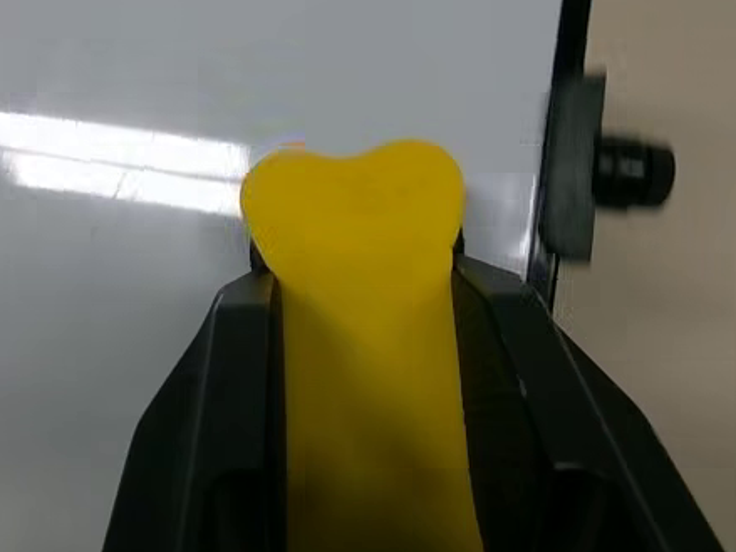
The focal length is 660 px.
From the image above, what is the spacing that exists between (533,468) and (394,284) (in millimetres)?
33

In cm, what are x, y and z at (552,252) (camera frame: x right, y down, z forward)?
(3.1, -0.4, 11.8)

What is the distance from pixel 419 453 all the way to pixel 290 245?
0.03m

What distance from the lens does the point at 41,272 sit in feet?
0.36

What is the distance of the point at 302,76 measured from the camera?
0.12 meters

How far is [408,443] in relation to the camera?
0.09 meters

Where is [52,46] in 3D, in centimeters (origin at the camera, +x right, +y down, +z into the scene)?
(-5.9, -4.3, 11.6)

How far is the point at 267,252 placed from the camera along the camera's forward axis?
0.306 ft

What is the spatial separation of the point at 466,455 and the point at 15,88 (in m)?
0.10

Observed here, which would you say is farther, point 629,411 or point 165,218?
point 165,218

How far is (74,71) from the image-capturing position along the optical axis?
0.380 feet

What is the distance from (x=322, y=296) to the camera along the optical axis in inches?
3.59

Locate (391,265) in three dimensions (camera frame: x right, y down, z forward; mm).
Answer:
(3, -2, 93)

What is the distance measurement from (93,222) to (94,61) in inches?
1.22

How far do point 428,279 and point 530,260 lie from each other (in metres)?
0.03

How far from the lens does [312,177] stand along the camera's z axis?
0.321 ft

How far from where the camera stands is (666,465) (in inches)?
2.67

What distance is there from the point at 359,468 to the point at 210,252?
0.153 feet

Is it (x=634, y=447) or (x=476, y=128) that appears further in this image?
(x=476, y=128)

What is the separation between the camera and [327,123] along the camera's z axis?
0.385ft

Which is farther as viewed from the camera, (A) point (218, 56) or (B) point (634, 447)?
(A) point (218, 56)
